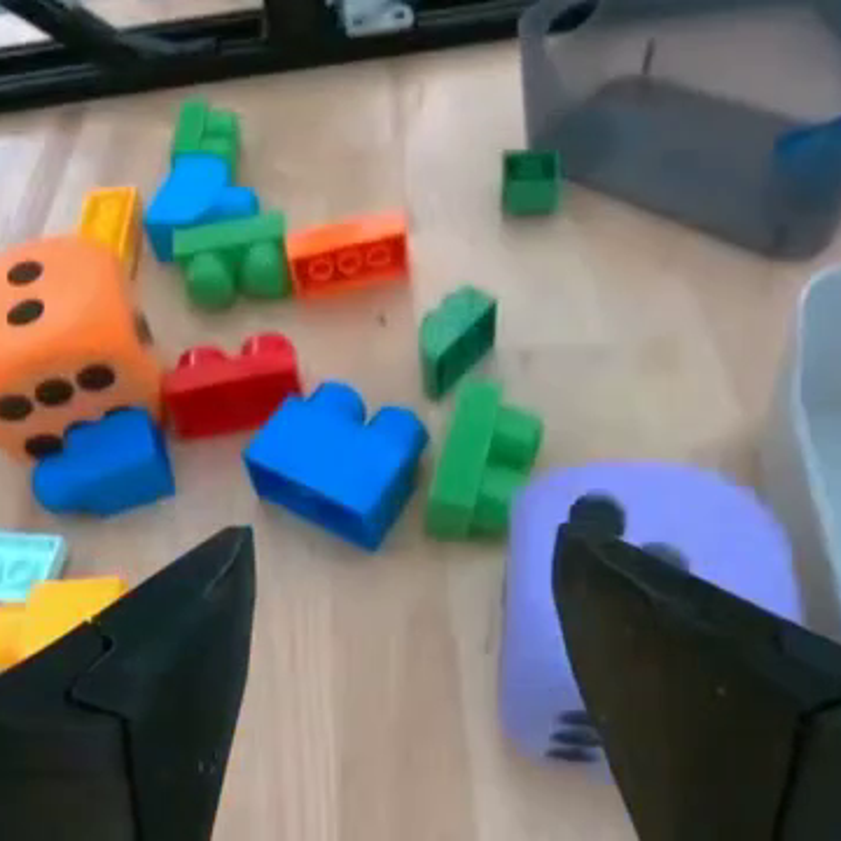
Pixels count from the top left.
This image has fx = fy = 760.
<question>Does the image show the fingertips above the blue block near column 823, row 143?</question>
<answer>No.</answer>
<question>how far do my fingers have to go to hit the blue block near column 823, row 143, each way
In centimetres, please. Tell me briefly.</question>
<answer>About 21.8 centimeters right, 5.5 centimeters up and 27.4 centimeters forward.</answer>
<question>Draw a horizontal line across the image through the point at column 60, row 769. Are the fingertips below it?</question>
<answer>No.</answer>
